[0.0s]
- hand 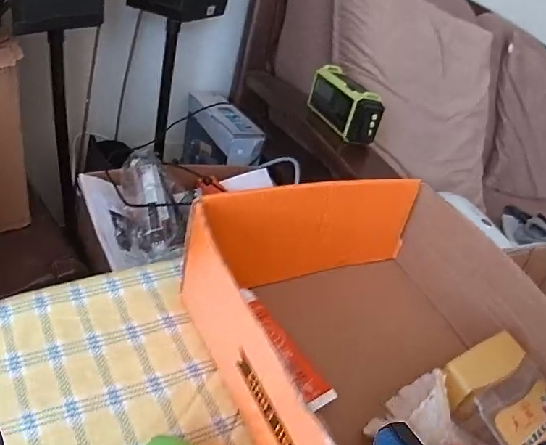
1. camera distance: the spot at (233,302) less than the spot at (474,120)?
Yes
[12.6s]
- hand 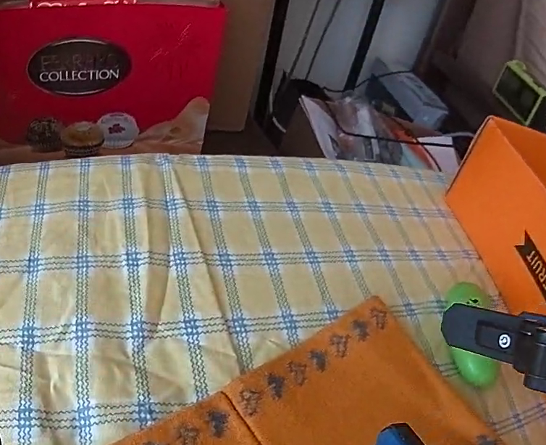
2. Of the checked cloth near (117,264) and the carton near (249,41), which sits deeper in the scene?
The carton
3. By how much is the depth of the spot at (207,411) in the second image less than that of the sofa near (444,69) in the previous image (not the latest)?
767 mm
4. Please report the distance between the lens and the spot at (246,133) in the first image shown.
Around 882 mm
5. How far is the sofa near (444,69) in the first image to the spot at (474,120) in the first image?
Around 162 mm
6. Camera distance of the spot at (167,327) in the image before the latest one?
Around 317 mm
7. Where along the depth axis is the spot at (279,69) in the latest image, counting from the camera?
Around 1007 mm
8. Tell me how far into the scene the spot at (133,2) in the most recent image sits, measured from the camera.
Around 427 mm
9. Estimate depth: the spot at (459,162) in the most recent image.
Around 800 mm
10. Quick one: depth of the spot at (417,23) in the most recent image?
Around 1017 mm
